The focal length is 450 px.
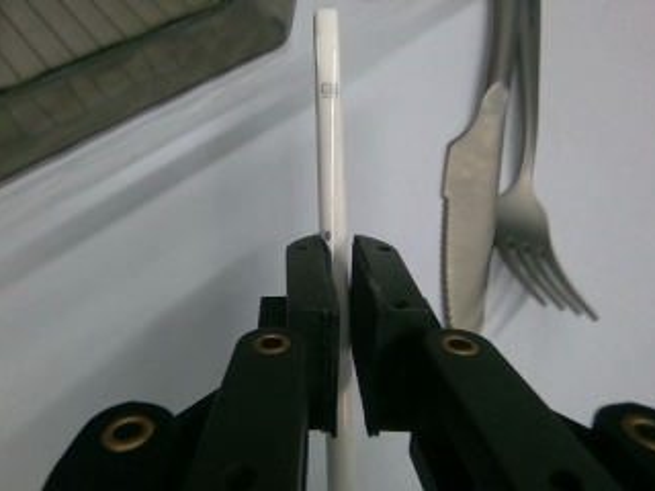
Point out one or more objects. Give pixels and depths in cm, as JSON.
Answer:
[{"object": "fork", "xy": [531, 205], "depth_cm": 17.8}, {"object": "knife", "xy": [471, 195], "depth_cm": 17.3}]

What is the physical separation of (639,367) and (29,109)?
21.4 cm

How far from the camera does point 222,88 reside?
0.172 meters

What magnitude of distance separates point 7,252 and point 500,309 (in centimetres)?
16.2

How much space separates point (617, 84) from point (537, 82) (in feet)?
0.159

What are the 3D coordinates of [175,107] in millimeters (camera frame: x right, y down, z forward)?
(-58, -52, 164)

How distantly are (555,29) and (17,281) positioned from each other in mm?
261

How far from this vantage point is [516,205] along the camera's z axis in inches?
6.90

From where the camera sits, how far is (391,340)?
3.13 inches

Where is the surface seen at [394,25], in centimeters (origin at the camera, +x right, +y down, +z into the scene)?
(3.0, -10.2, 20.7)

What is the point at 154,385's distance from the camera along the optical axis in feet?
0.408

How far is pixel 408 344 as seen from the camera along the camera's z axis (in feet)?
0.260

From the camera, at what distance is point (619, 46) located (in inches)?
9.22

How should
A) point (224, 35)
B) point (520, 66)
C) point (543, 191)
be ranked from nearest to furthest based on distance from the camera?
point (224, 35), point (543, 191), point (520, 66)

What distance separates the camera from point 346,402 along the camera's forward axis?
90 mm

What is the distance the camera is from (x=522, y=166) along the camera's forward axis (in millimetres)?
185

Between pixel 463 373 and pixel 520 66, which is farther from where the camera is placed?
pixel 520 66

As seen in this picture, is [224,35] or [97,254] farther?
[224,35]
